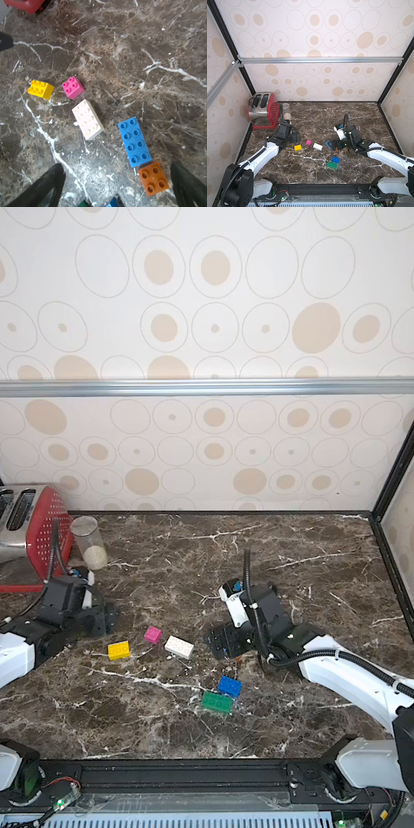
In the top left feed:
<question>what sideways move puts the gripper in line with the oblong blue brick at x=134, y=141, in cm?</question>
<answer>right by 2.6cm</answer>
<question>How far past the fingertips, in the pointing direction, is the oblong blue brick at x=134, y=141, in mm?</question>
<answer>72mm</answer>
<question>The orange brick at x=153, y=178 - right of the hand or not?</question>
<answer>yes</answer>
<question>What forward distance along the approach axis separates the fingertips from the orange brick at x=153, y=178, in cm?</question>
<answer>3.6cm</answer>
